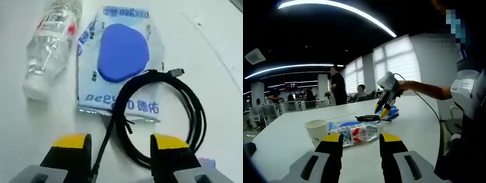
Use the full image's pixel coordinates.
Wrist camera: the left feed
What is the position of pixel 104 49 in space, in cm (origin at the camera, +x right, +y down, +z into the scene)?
(-2.5, -6.2, 20.7)

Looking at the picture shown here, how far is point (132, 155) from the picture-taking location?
0.155 m

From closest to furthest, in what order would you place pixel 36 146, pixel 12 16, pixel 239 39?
1. pixel 36 146
2. pixel 12 16
3. pixel 239 39

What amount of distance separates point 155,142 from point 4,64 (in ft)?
0.804

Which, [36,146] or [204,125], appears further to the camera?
[204,125]

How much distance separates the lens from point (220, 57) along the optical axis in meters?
0.277

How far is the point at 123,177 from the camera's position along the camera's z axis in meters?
0.150

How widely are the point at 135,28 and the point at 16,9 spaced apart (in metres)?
0.294

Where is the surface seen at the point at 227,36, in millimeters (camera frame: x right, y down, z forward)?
(329, -152, 337)

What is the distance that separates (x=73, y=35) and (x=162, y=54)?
139 mm

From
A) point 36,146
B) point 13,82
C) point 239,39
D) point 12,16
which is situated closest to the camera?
point 36,146

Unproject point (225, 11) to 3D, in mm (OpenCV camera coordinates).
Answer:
(474, -334, 455)

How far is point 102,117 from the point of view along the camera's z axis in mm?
178

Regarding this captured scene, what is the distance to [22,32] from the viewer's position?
216 millimetres

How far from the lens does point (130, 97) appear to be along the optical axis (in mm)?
177

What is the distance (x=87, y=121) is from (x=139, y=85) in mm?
77

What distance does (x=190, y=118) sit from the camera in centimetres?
19.6

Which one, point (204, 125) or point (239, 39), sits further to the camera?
point (239, 39)

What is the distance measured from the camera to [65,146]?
0.089 metres

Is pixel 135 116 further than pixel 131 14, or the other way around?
pixel 131 14

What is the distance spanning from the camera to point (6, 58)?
0.187m

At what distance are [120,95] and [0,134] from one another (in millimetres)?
171
